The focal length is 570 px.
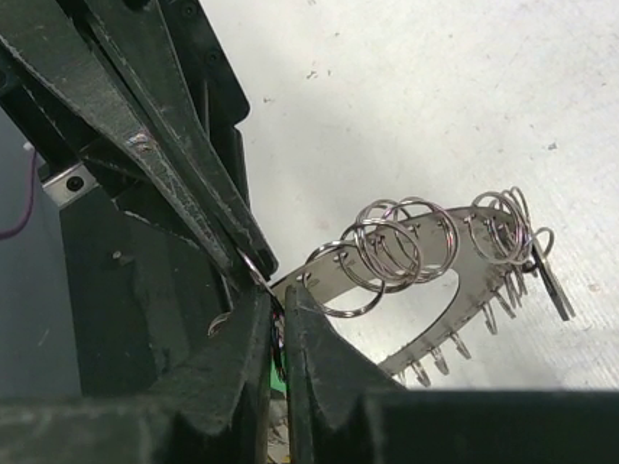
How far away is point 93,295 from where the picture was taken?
464mm

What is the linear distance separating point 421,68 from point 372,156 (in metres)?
0.08

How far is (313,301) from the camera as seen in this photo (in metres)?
0.13

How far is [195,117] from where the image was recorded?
14.8 centimetres

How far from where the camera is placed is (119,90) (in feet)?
0.48

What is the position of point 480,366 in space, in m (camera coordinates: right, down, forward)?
(0.096, 0.076, 0.325)

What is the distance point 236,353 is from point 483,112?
0.34 metres

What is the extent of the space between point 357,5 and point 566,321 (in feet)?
1.01

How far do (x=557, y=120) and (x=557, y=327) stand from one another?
0.440 ft

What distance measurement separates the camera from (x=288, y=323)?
11.6 cm

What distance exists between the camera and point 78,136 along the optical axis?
18.0 centimetres

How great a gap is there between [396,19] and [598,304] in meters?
0.27

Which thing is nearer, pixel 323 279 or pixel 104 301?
pixel 323 279

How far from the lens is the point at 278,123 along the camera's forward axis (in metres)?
0.46

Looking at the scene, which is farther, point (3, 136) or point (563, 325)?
point (3, 136)

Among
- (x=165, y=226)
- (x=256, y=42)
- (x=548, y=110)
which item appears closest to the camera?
(x=165, y=226)

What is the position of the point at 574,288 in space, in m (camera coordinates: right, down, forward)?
(0.148, 0.031, 0.322)

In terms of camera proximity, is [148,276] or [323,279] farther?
[148,276]

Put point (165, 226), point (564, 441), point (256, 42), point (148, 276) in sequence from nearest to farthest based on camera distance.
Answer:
point (564, 441) → point (165, 226) → point (148, 276) → point (256, 42)

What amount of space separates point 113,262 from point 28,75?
322 mm

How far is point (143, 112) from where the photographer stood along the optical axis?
0.482ft

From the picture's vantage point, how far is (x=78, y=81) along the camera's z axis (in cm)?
14.4

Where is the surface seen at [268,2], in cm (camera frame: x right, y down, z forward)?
(-3.9, -21.5, 52.7)
